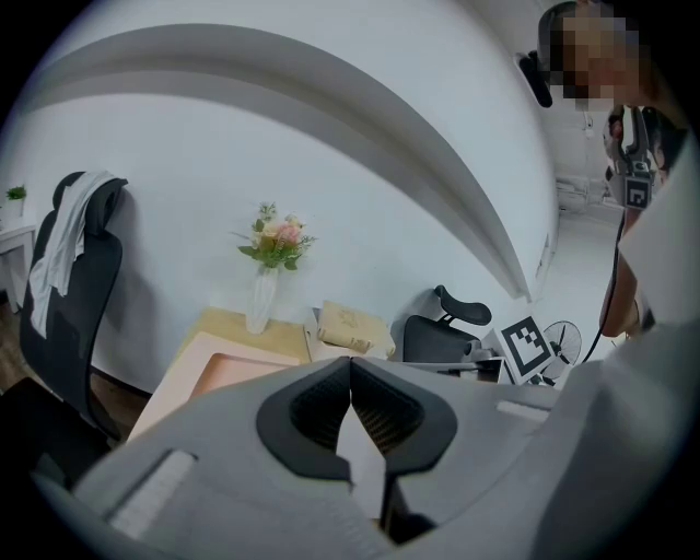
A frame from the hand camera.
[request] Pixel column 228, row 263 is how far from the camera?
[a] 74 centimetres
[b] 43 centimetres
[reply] b
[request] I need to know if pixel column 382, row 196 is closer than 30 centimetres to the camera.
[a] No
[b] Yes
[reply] a
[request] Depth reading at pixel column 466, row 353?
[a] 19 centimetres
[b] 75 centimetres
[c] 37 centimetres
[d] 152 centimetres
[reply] a
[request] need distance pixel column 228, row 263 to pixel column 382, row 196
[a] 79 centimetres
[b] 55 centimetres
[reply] b
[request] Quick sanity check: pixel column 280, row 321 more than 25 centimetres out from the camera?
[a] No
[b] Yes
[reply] b
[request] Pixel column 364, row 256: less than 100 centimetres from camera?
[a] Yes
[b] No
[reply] a
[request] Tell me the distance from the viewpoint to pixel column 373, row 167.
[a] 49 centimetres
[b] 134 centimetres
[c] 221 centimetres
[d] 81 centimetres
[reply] a
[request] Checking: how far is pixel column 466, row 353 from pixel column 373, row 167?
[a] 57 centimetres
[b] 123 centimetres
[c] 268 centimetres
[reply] a
